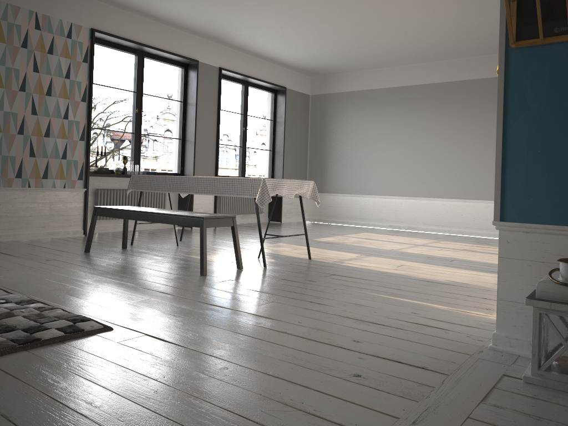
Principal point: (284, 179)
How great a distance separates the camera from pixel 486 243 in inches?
275

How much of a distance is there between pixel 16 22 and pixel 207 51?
2.96 meters

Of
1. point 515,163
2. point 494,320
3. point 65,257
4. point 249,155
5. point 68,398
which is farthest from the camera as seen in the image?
point 249,155

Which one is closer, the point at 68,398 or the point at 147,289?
the point at 68,398

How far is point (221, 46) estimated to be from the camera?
8.08 meters

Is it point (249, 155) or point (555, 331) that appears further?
point (249, 155)

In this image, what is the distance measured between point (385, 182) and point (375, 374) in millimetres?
7419

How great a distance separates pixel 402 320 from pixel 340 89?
753 cm

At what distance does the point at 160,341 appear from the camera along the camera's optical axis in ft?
7.31

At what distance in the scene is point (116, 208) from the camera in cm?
461

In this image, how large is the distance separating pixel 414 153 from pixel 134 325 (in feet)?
23.6

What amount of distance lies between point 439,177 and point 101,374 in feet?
24.8

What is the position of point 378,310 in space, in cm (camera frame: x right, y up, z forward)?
(56, -78, 292)

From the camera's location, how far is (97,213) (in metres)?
4.76

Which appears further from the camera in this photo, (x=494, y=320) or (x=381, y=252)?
(x=381, y=252)

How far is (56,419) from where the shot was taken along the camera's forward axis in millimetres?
1476

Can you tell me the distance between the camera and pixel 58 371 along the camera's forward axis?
1.84m

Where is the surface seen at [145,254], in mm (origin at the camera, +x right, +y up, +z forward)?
(-1354, -738, 4801)

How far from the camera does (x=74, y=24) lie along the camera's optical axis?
602cm

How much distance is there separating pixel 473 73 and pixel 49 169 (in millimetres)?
6652

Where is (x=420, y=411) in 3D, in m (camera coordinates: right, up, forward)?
(0.45, -0.76, 1.61)

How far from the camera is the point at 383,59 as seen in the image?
28.2ft

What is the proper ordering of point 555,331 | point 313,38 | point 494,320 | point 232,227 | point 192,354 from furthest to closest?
point 313,38 > point 232,227 > point 494,320 > point 192,354 > point 555,331
